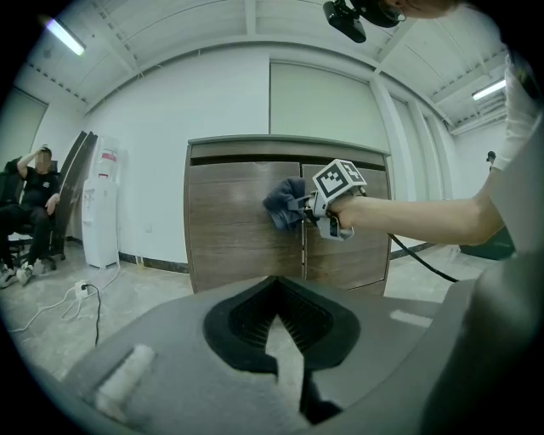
How far does the camera sit from the point at column 278, row 257?
A. 158.9 cm
B. 76.6 cm
C. 36.9 cm
D. 17.8 cm
C
how far away is the point at column 174, row 204 from the camera in this shot
A. 219.0 cm
B. 85.1 cm
C. 136.5 cm
D. 351.3 cm
B
How far off is the point at column 160, row 192 from whoever took this picture?
A. 162.2 cm
B. 83.8 cm
B
Can you tell me whether the point at column 320, row 126 or the point at column 161, row 182 is closer to the camera?
A. the point at column 320, row 126
B. the point at column 161, row 182
B
the point at column 226, row 140 further than 70 cm from cam
A. No
B. Yes
A
Find the depth of the point at column 308, row 103.
A. 106.1 cm
B. 225.2 cm
A
